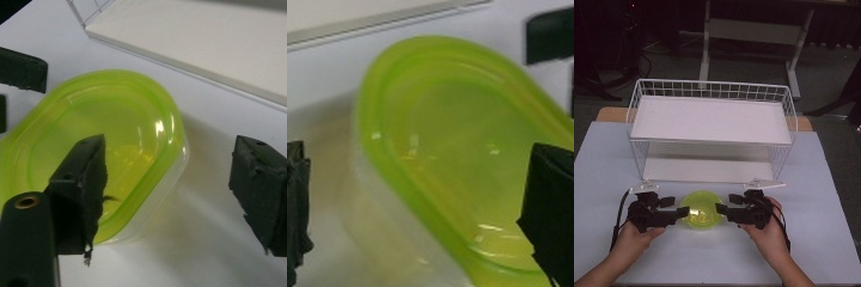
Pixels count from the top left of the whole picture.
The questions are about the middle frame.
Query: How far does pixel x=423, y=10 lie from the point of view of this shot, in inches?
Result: 10.8 in
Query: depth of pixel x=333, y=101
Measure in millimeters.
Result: 198 mm
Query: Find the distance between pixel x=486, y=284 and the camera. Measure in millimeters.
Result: 93 mm
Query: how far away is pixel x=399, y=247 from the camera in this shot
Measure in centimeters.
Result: 16.7 cm
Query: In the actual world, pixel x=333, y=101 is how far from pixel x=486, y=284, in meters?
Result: 0.134 m
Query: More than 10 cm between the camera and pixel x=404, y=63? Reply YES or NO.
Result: YES
